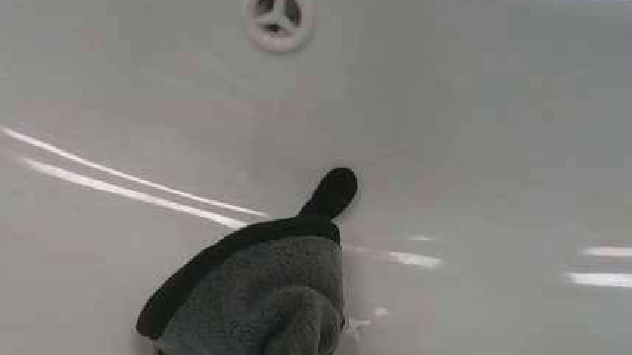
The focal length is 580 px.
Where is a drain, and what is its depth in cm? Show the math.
Location: (279, 12)
Opposite edges: (245, 15), (313, 15)
Span in the image = 313 - 245 = 68 px
Real span ~ 2.7 cm
Distance from the camera = focal length * real span / span in the image = 580 * 2.7 / 68 = 23.0 cm
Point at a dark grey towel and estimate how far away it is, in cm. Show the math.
Location: (252, 305)
Opposite edges: (230, 234), (331, 352)
Span in the image = sqrt((331 - 230)**2 + (352 - 234)**2) = 155 px
Real span ~ 5.3 cm
Distance from the camera = focal length * real span / span in the image = 580 * 5.3 / 155 = 19.8 cm
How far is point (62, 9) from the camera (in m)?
0.244
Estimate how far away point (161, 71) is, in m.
0.247
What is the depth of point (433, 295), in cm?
23.9
